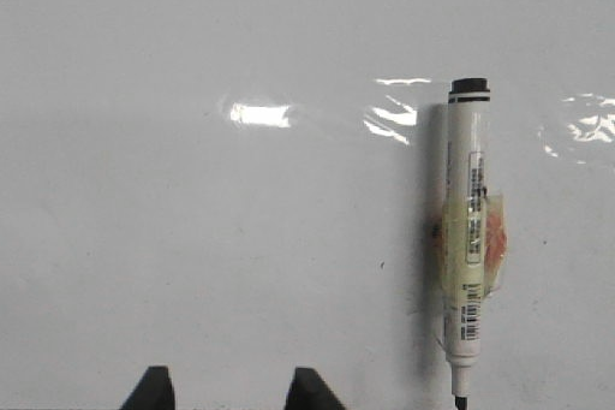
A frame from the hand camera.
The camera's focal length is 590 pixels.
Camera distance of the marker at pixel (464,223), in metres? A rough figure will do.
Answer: 0.24 m.
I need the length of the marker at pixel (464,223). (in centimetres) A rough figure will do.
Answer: 14 cm.
